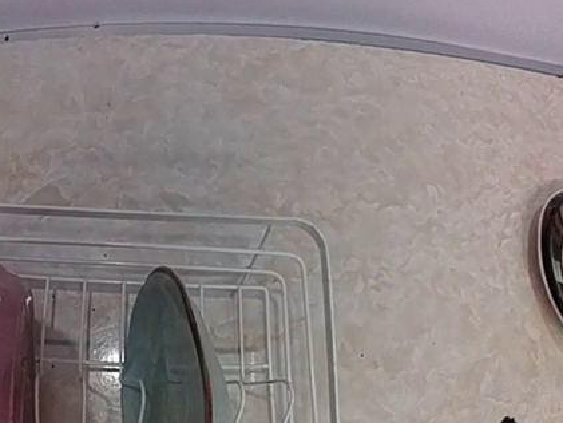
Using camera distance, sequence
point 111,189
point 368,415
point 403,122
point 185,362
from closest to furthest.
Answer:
point 185,362, point 368,415, point 111,189, point 403,122

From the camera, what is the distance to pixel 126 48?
456mm

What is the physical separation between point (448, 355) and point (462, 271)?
0.09 meters

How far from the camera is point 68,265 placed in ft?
1.16

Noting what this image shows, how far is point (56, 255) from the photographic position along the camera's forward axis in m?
0.35

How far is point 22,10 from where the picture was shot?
0.43 metres

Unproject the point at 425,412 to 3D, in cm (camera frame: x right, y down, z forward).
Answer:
(12.7, 17.7, 37.7)

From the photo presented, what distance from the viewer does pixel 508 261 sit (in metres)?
0.47

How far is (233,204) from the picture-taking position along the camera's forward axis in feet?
1.36

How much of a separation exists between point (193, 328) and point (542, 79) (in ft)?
2.26

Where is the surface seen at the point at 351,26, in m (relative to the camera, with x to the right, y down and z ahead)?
(0.087, -0.236, 0.567)

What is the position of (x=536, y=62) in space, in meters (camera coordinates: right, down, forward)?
(0.420, -0.250, 0.678)

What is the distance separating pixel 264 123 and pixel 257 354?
0.22 meters

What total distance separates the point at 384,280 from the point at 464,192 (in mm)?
154

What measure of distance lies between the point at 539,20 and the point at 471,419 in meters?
0.56

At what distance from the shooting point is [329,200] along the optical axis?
17.41 inches

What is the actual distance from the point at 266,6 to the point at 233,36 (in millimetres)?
62

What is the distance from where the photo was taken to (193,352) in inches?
6.84

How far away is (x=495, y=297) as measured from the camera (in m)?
0.45

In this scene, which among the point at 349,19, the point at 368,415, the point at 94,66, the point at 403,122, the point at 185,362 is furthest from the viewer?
the point at 349,19

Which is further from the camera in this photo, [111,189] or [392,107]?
[392,107]

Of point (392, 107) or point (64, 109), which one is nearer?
point (64, 109)

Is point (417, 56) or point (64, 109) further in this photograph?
point (417, 56)
